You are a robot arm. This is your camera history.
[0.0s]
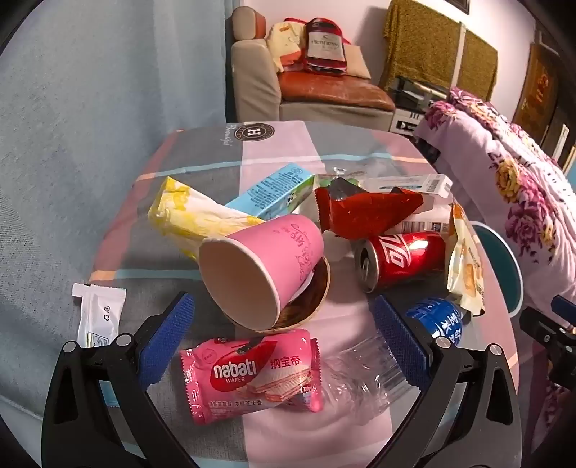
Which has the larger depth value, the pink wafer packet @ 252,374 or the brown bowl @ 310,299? brown bowl
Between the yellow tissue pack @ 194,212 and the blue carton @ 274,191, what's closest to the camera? yellow tissue pack
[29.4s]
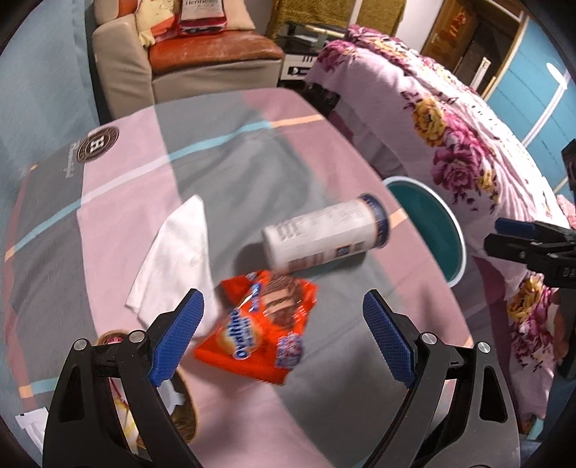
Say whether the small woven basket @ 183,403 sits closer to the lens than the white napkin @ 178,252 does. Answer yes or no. Yes
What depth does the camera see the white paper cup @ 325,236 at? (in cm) 17.3
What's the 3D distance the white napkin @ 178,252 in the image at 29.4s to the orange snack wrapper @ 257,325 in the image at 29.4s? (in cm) 10.2
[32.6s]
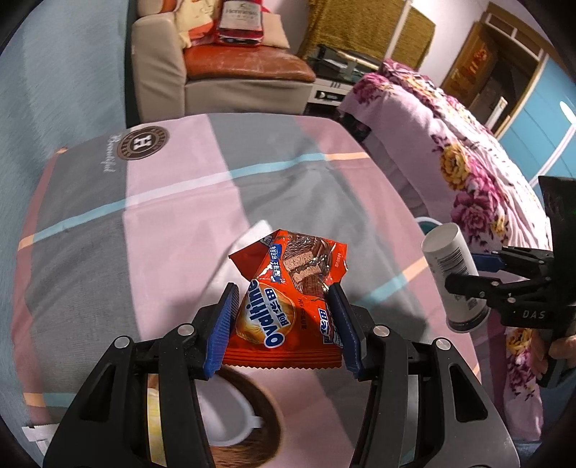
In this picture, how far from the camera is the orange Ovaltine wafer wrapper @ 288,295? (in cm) 10.0
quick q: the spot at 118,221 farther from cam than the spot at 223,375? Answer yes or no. Yes
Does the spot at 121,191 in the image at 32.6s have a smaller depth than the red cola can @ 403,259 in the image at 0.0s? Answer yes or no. No
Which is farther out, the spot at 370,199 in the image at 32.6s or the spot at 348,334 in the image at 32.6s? spot at 370,199 in the image at 32.6s
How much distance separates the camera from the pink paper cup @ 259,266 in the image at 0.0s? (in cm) 11.8
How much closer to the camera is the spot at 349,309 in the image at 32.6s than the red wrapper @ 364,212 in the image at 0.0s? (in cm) 9.5
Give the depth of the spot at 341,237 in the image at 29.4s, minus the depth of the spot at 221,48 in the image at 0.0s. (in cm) -49.2
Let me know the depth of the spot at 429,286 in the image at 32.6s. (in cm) 24.4
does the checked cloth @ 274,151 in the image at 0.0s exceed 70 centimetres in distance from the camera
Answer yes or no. No
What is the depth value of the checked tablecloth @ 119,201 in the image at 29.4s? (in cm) 20.0
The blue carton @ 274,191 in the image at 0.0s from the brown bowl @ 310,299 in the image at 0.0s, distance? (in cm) 12.1
